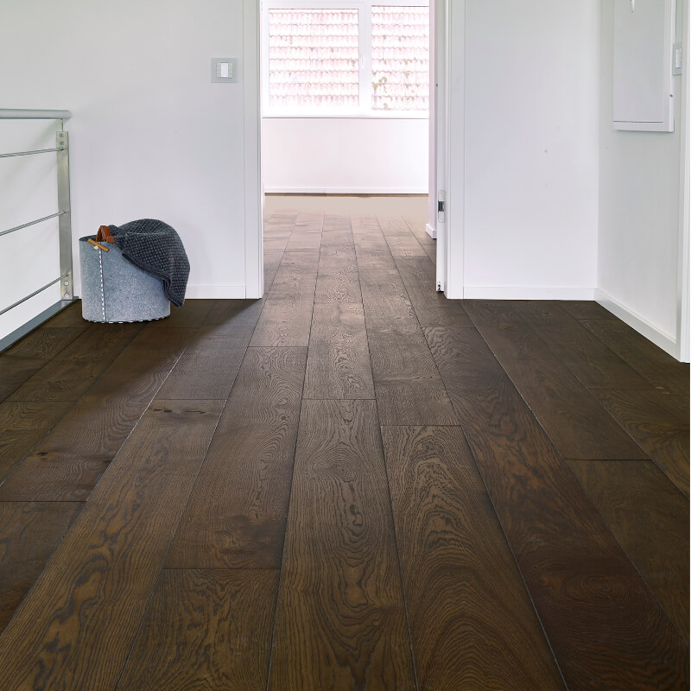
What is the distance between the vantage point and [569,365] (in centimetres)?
272

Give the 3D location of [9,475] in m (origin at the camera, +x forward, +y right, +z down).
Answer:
(1.82, -0.71, 0.28)

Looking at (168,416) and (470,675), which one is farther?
(168,416)

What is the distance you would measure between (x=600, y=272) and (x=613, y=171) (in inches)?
18.1

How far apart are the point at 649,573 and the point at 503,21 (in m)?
2.78

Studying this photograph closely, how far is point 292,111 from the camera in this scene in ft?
30.4

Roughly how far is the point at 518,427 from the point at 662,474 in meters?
0.40

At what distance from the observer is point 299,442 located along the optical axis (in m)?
2.03

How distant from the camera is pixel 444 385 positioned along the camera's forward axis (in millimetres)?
2498

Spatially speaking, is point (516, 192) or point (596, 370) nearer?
point (596, 370)

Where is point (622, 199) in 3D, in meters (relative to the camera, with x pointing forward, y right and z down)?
(3.37, 1.09, -0.58)

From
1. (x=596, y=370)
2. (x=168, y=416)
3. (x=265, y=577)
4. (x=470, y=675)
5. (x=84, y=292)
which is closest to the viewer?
(x=470, y=675)

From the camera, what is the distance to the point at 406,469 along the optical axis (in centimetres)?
186

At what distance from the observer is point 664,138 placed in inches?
114

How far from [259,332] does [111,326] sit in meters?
0.59

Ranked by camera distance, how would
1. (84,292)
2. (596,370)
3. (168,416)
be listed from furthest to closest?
1. (84,292)
2. (596,370)
3. (168,416)

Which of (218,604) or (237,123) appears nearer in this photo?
(218,604)

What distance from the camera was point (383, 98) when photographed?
924cm

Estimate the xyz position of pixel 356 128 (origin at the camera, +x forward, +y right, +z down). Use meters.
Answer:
(9.27, 0.12, -2.35)

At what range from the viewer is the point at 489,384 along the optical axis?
8.24 ft

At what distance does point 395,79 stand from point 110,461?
7988mm

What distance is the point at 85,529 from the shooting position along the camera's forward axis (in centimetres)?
157

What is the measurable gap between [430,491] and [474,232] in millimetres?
2204
